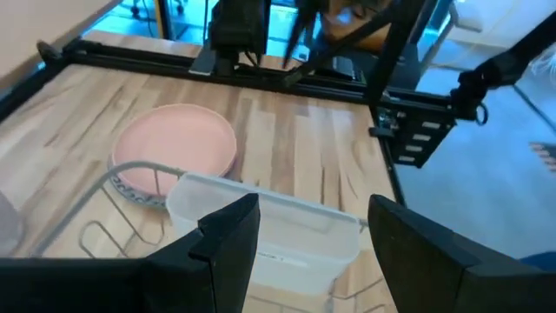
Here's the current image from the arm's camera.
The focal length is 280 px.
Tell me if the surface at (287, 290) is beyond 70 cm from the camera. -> no
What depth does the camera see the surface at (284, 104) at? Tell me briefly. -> Estimated at 66.1 cm.
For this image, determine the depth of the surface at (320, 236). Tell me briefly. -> Close to 29.0 cm.
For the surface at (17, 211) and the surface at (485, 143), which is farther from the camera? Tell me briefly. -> The surface at (485, 143) is further away.
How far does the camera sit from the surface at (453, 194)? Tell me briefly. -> Roughly 149.0 cm.
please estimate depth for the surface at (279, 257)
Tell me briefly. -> The camera is 27.9 cm from the surface at (279, 257).
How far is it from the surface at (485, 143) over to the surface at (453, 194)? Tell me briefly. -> Somewhere around 62.6 cm.
